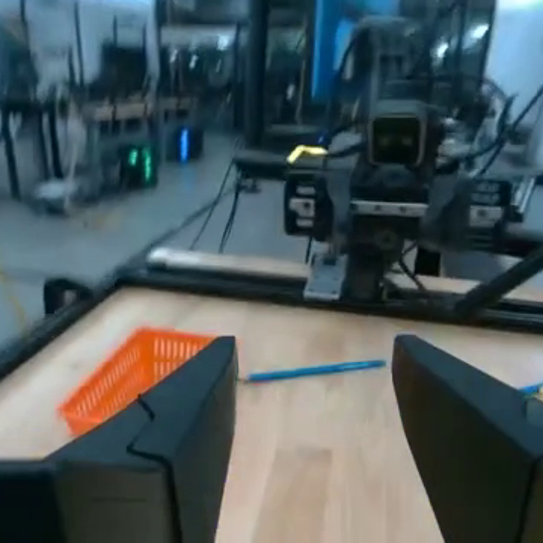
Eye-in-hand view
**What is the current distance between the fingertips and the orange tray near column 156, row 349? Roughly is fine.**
Distance is 43 centimetres.

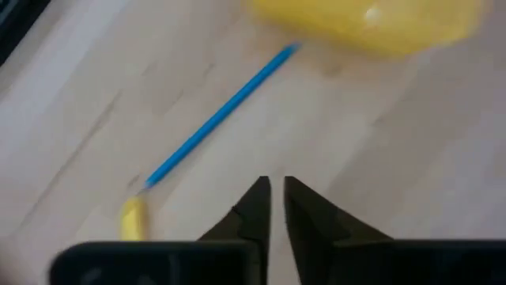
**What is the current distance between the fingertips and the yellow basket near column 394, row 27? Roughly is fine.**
Distance is 12 centimetres.

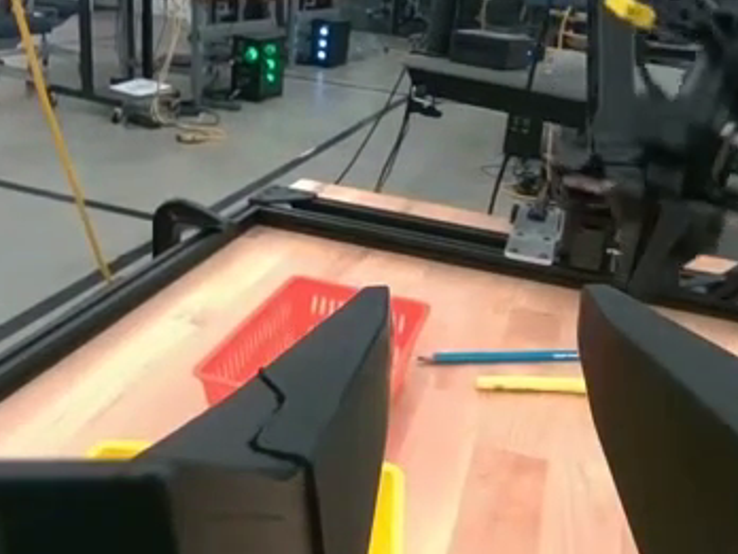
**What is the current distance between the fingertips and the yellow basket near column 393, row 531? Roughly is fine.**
Distance is 25 centimetres.

